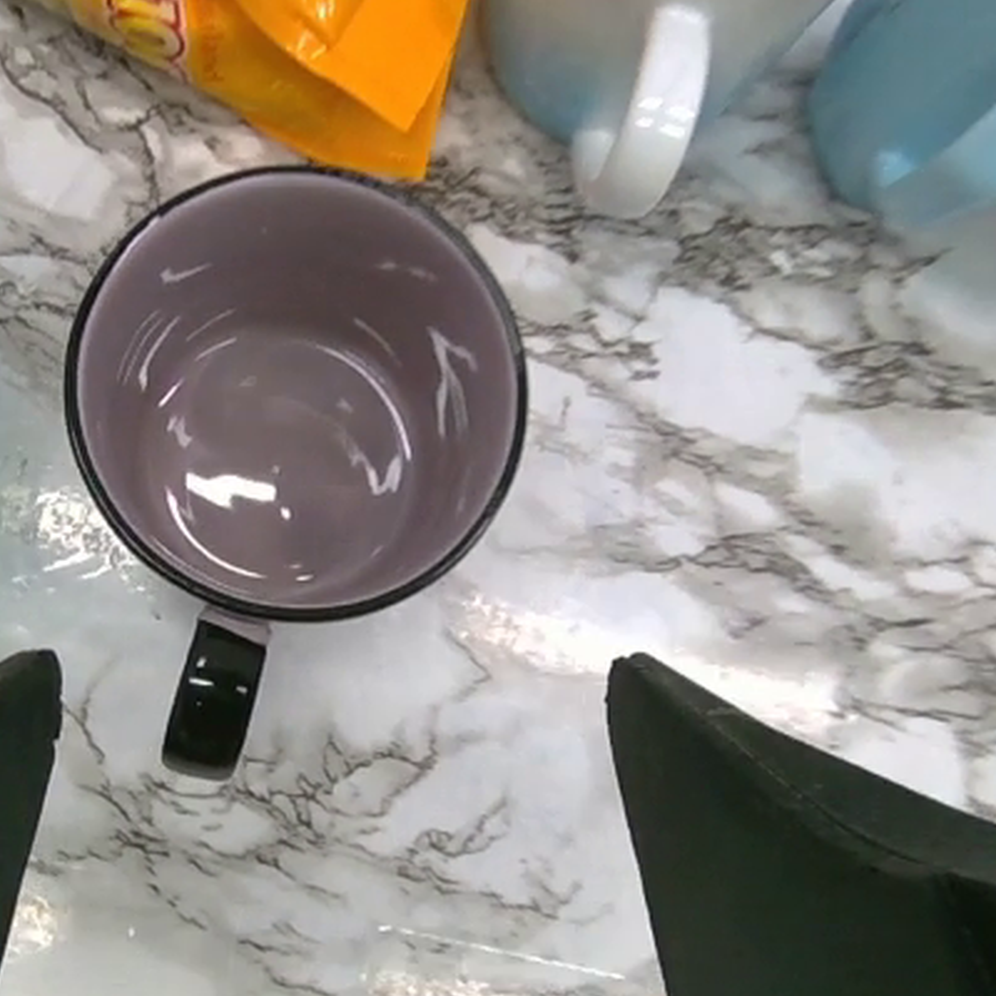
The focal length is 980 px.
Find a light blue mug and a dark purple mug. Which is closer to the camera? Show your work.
Light blue mug: pixel (982, 70), depth ≈ 22.7 cm
Dark purple mug: pixel (297, 369), depth ≈ 26.7 cm
Depths: 22.7 < 26.7
Closer: light blue mug
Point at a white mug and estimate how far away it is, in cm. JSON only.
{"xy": [618, 46], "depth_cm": 23.5}
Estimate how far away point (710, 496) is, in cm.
29.1
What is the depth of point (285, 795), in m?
0.265
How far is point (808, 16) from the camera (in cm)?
22.8
